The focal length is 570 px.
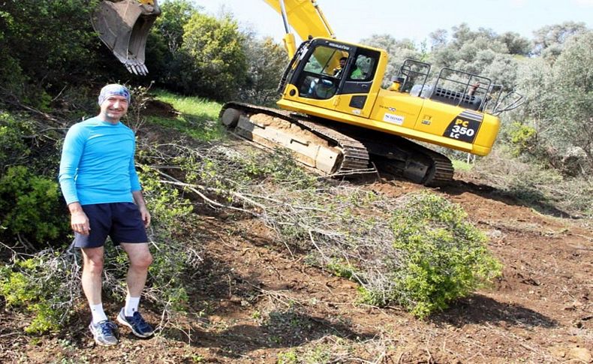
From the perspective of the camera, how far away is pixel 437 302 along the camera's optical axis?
4.91 meters

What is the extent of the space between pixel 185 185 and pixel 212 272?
121 cm

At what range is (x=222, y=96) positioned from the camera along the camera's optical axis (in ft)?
58.7

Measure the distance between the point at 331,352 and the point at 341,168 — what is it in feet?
18.6

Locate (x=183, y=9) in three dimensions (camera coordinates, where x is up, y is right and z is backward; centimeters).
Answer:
(569, -372, -1864)

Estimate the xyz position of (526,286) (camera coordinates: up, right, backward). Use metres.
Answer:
(-1.17, 2.58, -6.36)

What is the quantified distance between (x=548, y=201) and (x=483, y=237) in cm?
780

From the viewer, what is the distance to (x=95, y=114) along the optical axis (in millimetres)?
7914

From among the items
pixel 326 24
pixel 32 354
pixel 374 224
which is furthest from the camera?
pixel 326 24

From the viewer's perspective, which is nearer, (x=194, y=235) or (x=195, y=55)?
(x=194, y=235)

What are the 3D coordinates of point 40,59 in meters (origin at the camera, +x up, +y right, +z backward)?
(1.86, -3.90, -8.61)

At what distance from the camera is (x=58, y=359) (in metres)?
3.38

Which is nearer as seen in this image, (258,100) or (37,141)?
(37,141)

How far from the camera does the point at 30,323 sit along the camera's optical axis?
371 cm

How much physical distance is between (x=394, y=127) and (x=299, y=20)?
2958 millimetres

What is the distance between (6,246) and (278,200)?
2.63 meters

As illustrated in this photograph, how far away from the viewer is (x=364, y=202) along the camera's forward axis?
5.91m

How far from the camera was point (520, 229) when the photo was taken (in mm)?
8945

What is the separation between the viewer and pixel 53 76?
914cm

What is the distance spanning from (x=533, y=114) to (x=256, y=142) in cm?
1014

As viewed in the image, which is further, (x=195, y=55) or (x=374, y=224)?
(x=195, y=55)

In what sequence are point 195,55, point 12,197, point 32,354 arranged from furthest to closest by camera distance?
point 195,55, point 12,197, point 32,354

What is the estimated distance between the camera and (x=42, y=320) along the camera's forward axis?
11.8 feet
